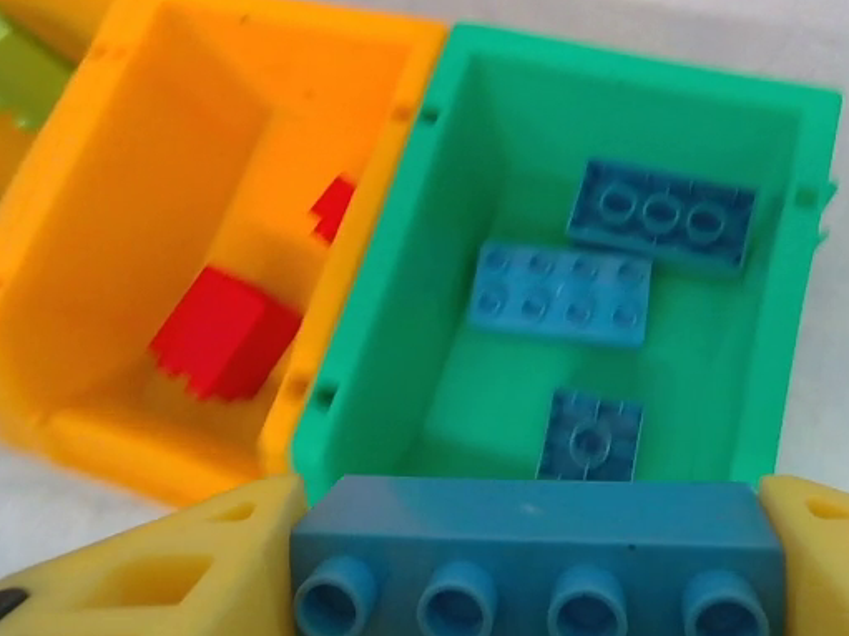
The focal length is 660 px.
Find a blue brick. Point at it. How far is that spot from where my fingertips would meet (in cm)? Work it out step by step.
Where the fingertips would meet: pixel (532, 515), depth: about 9.3 cm
Blue brick: pixel (499, 533), depth: about 7.1 cm
Ahead = object depth - fingertip depth = 7.1 - 9.3 = -2.2 cm
Right of the fingertips: about -0.4 cm
Down from the fingertips: about -0.6 cm
Total distance = sqrt(ahead^2 + right^2 + down^2) = sqrt((-2.2)^2 + (-0.4)^2 + (-0.6)^2) = 2.3 cm
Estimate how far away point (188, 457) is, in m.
0.217
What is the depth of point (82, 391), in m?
0.240
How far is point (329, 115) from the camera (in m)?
0.283
